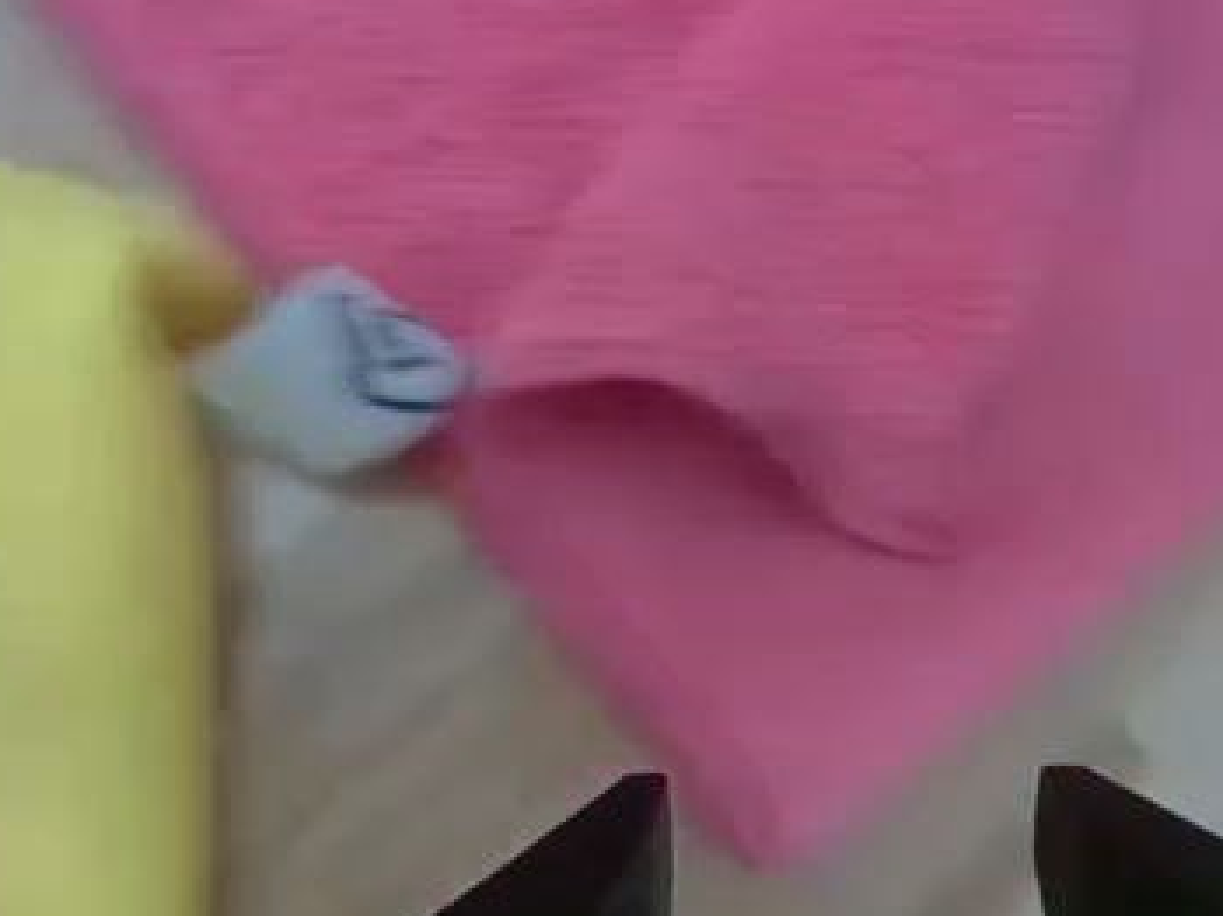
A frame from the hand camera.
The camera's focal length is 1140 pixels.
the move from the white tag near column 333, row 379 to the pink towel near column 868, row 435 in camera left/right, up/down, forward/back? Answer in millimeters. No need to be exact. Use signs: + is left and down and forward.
-61, 4, 16

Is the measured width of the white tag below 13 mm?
No

